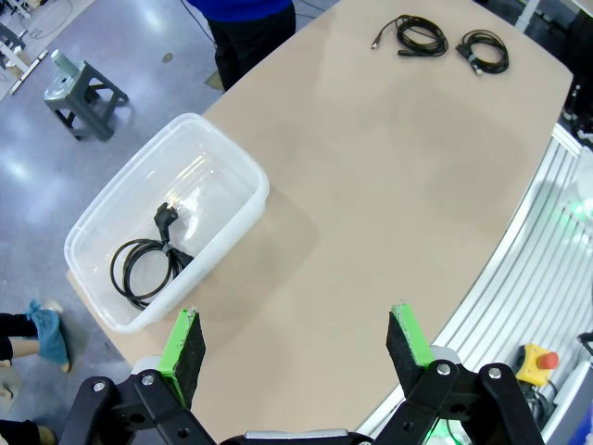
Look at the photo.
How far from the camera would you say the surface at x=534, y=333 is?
It's 608 millimeters away.

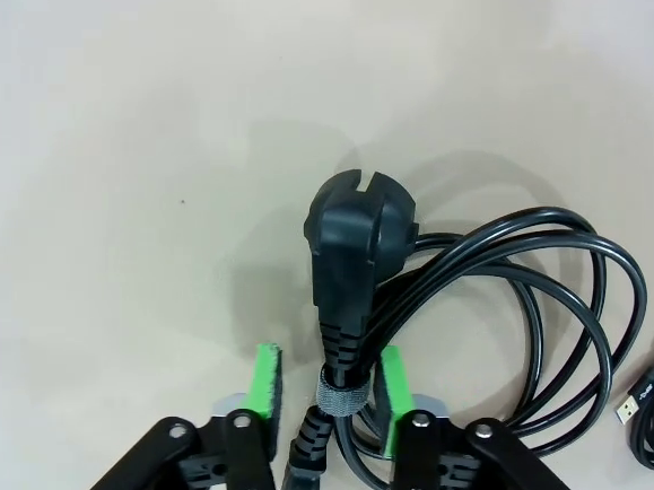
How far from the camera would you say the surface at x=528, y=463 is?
It's 79 millimeters away.

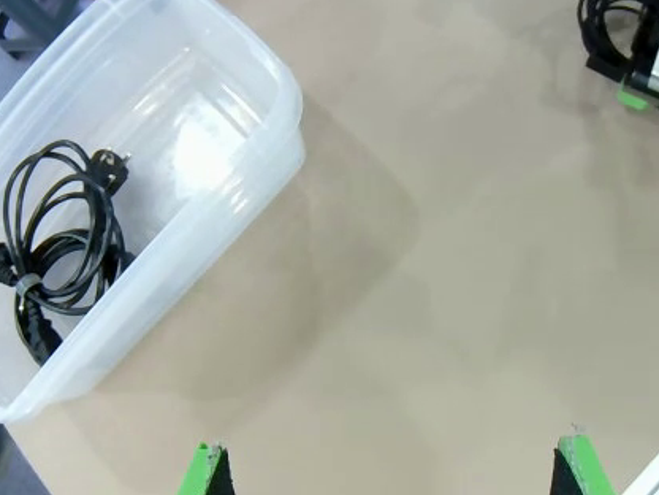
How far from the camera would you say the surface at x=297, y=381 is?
It's 430 millimeters away.

